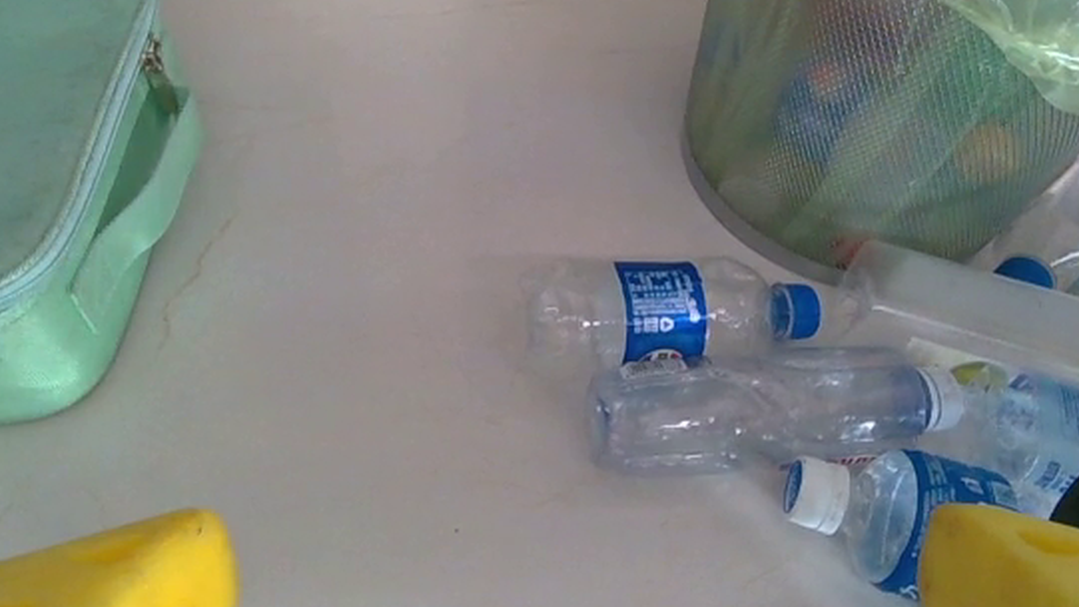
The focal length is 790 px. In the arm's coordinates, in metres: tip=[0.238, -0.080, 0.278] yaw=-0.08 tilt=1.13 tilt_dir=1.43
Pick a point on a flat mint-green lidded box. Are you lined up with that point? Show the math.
Flat mint-green lidded box: at (24, 218)
Going straight down, the gripper lands: below the image
Error right in the image ≈ -0.215 m
Error up in the image ≈ 0.189 m
Image right, in the arm's axes = (cos(yaw), sin(yaw)) = (cos(-0.08), sin(-0.08)) = (0.997, -0.080)
Image up, in the arm's axes = (-sin(yaw), cos(yaw)) = (0.080, 0.997)
Move = error right · image right + error up · image up = -0.215 · (0.997, -0.080) + 0.189 · (0.080, 0.997) = (-0.199, 0.206) m
Target = tip + move = (0.238, -0.080) + (-0.199, 0.206) = (0.039, 0.126) m
Length of the move = √((-0.199)² + 0.206²) = 0.286 m
Lined up (within 0.02 m)? 0.286 ≥ 0.02, so no
